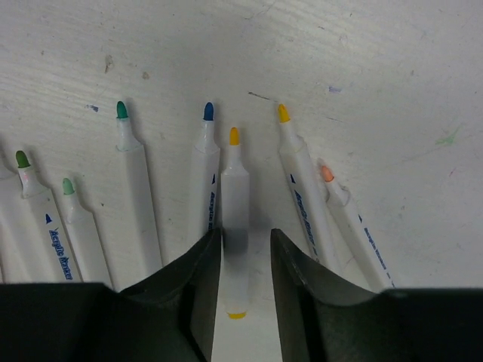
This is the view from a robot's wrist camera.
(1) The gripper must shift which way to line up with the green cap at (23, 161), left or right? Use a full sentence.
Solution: In the photo, the green cap at (23, 161) is found to the left of the gripper.
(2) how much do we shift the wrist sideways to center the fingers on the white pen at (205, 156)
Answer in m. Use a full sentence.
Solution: The arm's lateral step to align the jaws with the white pen at (205, 156) is 0.018 meters to the left.
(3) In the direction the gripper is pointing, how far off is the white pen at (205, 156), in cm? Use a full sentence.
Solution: The axial distance from the jaws to the white pen at (205, 156) is 1.6 centimeters.
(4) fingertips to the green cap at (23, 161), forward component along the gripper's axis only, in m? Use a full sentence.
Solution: Depth-wise, along the approach, the green cap at (23, 161) lies in front of the fingers by 0.012 meters.
